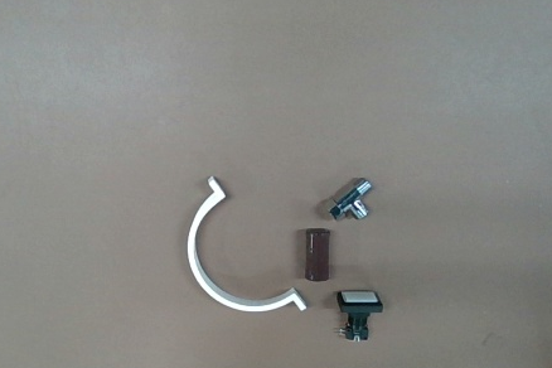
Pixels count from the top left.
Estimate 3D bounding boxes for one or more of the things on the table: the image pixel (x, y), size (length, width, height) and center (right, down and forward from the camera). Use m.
brown cylinder: [318, 240]; [0.061, 0.027, 0.024]; [0.049, 0.087, 0.610] m
black clamp mount: [358, 305]; [0.065, 0.050, 0.033]; [0.102, 0.167, 0.618] m
white curved plastic piece: [290, 296]; [0.194, 0.092, 0.021]; [-0.055, 0.098, 0.606] m

